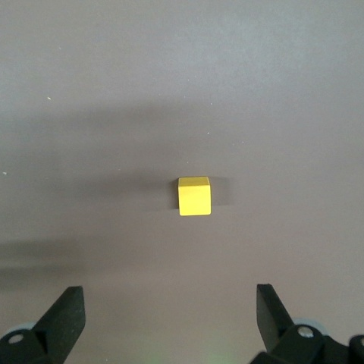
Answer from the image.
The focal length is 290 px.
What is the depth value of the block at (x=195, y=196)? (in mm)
Approximately 465 mm.
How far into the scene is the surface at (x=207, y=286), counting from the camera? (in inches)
Approximately 22.5 in.
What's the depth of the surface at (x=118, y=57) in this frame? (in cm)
Approximately 44.2 cm.
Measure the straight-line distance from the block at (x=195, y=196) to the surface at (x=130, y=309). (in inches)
Approximately 11.7 in.
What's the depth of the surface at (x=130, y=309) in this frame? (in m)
Approximately 0.592 m.
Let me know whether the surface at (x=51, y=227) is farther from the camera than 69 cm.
No.
